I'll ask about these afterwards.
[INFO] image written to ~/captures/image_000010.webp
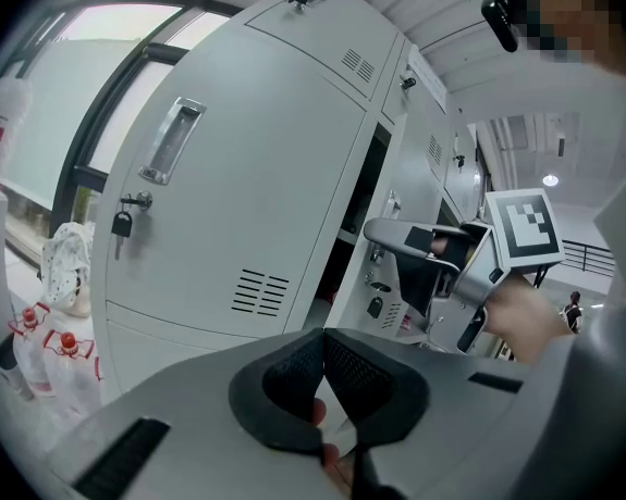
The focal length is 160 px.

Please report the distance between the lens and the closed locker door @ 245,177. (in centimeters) 18.3 centimeters
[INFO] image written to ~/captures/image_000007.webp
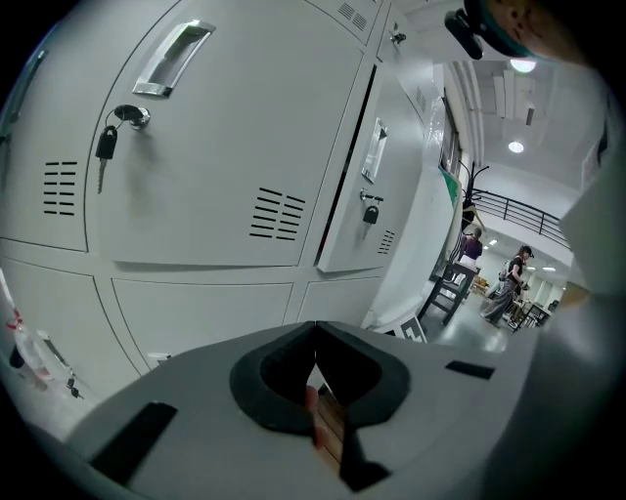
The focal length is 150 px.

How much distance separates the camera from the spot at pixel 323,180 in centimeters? 20.2 centimeters
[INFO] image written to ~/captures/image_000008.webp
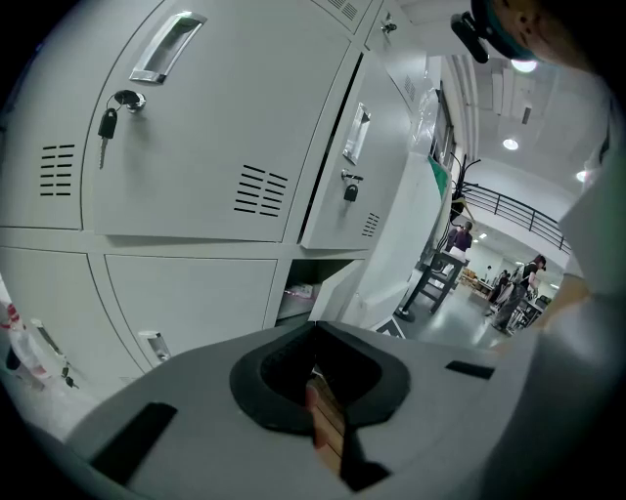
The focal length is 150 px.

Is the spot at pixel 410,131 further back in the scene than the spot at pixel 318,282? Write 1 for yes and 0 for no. 0
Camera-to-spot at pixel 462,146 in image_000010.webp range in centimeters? 42.2 centimeters
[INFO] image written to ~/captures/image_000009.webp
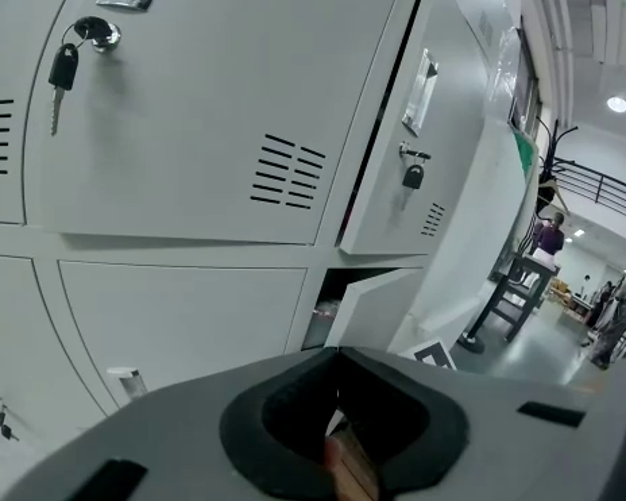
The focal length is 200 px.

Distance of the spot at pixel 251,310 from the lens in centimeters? 24.1 centimeters
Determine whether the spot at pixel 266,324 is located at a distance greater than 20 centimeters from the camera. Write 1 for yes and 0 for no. 1
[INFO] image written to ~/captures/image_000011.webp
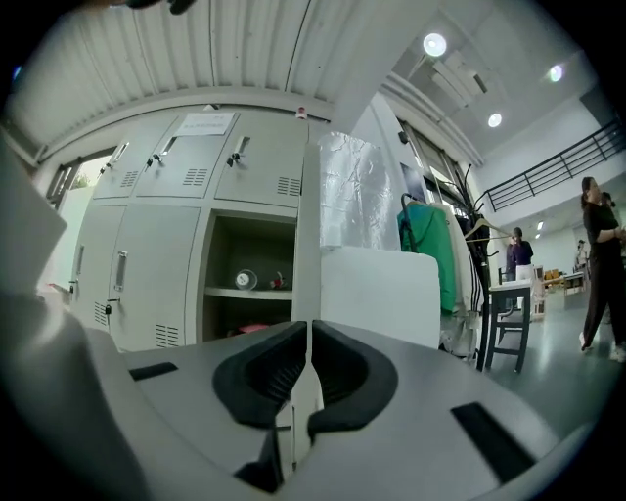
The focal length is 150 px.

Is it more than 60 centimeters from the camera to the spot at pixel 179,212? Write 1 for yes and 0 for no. 0
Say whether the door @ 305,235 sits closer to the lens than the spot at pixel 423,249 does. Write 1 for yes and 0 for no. 1
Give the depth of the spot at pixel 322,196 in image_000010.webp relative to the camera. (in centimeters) 22.8 centimeters
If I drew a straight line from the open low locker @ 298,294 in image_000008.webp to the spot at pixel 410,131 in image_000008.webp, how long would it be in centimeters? 65.0 centimeters
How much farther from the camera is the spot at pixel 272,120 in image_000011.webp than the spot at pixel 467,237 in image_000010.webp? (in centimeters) 38.0 centimeters
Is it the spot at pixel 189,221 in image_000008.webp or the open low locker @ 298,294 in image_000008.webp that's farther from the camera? the open low locker @ 298,294 in image_000008.webp
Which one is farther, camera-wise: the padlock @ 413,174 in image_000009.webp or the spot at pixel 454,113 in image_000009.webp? the spot at pixel 454,113 in image_000009.webp
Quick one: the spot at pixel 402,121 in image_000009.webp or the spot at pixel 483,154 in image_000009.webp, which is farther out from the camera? the spot at pixel 483,154 in image_000009.webp
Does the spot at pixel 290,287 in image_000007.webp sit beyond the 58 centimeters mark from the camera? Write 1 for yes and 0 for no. 0
